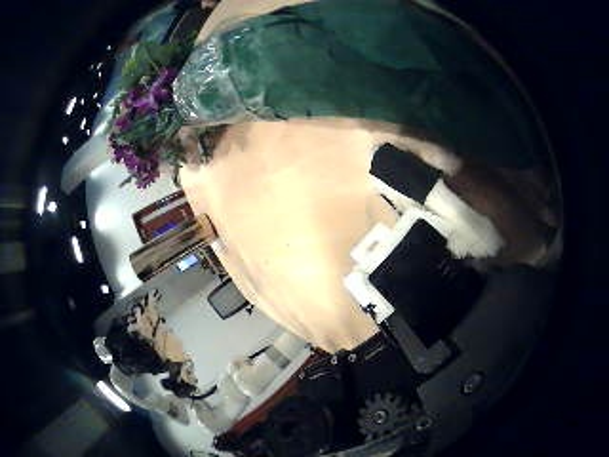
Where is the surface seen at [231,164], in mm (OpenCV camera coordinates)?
(-92, -81, 173)

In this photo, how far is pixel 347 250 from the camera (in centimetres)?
11.1

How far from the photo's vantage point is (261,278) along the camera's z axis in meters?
0.305

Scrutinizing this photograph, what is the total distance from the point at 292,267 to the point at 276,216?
73 millimetres

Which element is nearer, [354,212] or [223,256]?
[354,212]

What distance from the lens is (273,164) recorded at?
0.123 metres

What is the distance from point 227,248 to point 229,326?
2162mm

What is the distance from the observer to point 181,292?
170.8 cm

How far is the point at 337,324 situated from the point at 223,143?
29.9 centimetres

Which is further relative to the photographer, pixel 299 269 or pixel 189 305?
pixel 189 305

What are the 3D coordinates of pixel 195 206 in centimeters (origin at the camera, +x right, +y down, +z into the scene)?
(-44.9, -7.9, 53.2)

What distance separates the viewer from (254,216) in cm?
19.1

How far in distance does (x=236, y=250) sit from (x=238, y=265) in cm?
9.6

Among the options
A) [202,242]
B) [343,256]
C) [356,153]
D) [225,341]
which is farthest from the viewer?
[225,341]

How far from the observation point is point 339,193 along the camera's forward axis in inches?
3.69

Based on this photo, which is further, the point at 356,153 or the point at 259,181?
the point at 259,181

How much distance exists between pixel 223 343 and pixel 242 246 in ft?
7.550

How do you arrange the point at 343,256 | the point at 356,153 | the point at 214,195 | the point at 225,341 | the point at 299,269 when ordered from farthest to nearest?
1. the point at 225,341
2. the point at 214,195
3. the point at 299,269
4. the point at 343,256
5. the point at 356,153

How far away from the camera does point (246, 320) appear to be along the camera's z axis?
1885 mm

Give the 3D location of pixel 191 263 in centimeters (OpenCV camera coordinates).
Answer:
(-156.7, 55.9, 173.4)

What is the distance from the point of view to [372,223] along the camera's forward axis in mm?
87

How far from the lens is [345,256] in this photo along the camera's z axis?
0.115 metres

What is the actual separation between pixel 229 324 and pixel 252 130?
2524 mm
